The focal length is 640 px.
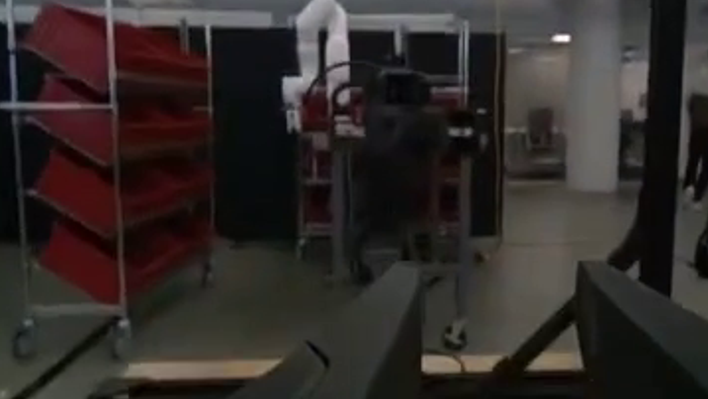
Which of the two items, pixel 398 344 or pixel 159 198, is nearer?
pixel 398 344

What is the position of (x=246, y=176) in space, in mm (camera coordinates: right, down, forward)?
(-707, -158, 4477)

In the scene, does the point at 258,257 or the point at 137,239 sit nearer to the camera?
the point at 137,239

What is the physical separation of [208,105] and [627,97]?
141.56 inches

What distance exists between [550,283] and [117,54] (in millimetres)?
2629

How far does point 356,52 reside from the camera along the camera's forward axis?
453.9cm

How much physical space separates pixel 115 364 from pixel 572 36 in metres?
4.417

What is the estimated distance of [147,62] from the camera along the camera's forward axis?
10.130 feet

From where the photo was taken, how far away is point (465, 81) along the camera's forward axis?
440.8cm

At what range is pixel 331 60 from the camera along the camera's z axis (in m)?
2.767

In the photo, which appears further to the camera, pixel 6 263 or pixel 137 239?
pixel 6 263

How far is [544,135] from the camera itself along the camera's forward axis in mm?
5477

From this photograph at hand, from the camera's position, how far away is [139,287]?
120.76 inches

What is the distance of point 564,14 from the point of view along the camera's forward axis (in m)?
5.399

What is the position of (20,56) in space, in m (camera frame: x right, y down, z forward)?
(-1.444, -0.634, 3.018)

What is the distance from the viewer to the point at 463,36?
449.3cm

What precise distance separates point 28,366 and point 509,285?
245.9 cm

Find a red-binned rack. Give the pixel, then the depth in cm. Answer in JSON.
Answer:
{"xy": [111, 145], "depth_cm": 284.3}
